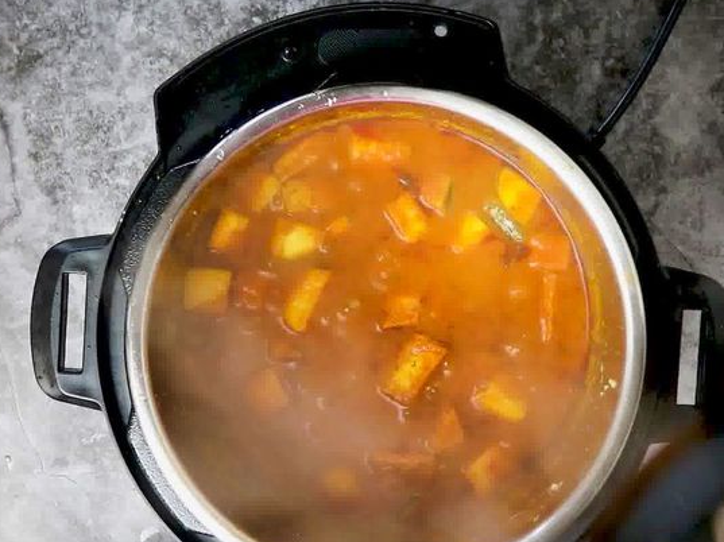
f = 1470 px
depth from camera for the pot handle @ column 57, row 320
Answer: 0.708 meters
What's the depth of the carrot piece @ column 413, row 368 in this frame?
Answer: 0.665 meters
Give me the range from the camera to the spot at pixel column 231, row 308.
Answer: 0.667 meters
distance camera the spot at pixel column 360, row 181
Answer: 0.662 meters
distance camera the spot at pixel column 328, row 491
Answer: 0.676 meters
Camera-to-spot at pixel column 397, row 336 range?
Answer: 0.668 meters
